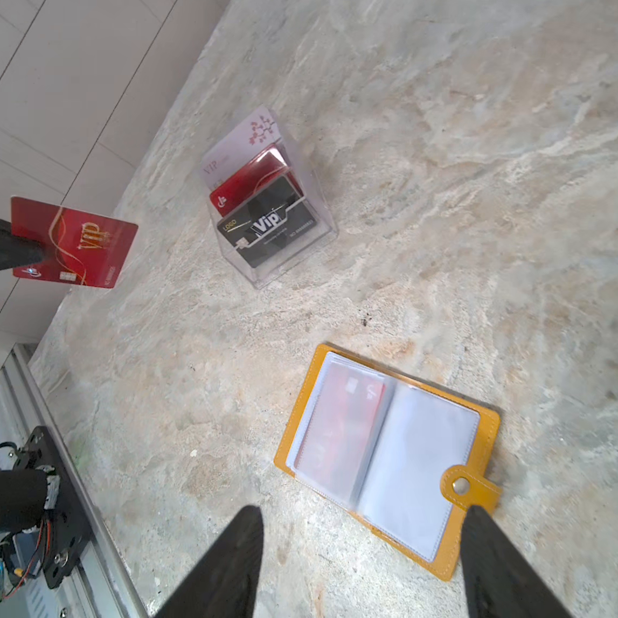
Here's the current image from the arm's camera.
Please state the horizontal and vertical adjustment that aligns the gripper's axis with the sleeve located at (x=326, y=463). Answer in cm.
Aligning the claw with the sleeve located at (x=326, y=463) in the end effector's frame takes 1.9 cm to the left and 13.1 cm down.

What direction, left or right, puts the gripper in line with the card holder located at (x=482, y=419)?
From what I can see, right.

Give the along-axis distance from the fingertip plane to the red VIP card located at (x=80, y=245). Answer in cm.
I'd say 15.1 cm.

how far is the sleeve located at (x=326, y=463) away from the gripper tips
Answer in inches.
Something like 7.7 in.

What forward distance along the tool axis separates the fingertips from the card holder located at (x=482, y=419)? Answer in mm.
126 mm from the fingertips.

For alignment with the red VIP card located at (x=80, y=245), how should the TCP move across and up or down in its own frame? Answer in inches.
Shift 6.3 in to the left and 1.1 in up.

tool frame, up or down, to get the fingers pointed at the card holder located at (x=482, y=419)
In the end effector's frame, the vertical direction toward the card holder located at (x=482, y=419) is down.

